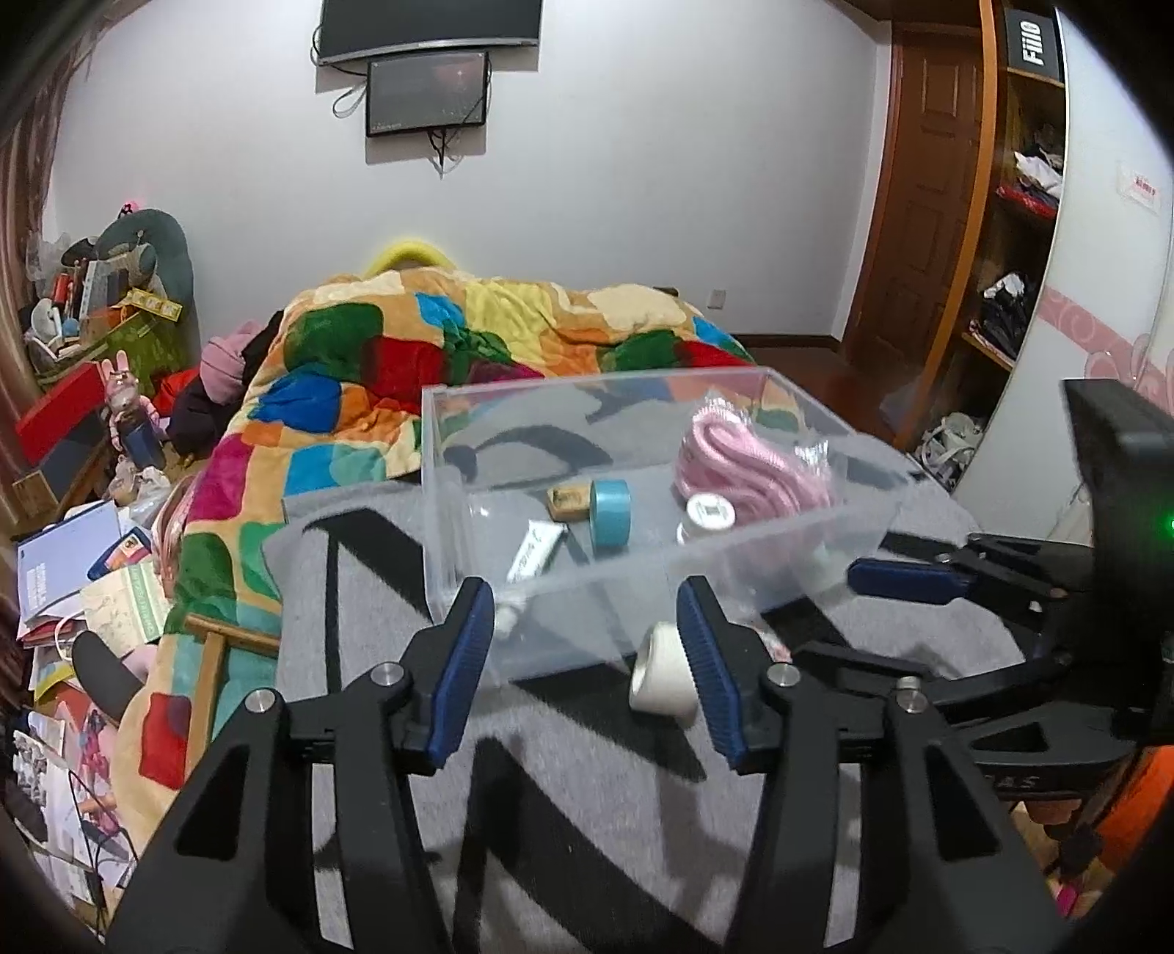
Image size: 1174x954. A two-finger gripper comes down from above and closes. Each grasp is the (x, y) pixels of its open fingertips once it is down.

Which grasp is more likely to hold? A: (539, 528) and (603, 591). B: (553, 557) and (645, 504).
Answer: B

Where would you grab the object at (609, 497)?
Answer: [[574, 534], [643, 534]]

